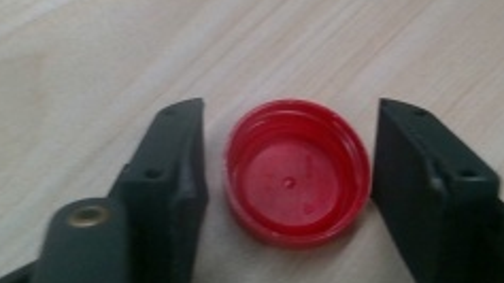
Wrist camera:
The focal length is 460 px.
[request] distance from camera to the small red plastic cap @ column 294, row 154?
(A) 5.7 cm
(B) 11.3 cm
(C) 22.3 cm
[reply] B
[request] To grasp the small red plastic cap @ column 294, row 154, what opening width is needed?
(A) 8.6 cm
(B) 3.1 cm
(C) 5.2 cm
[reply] B
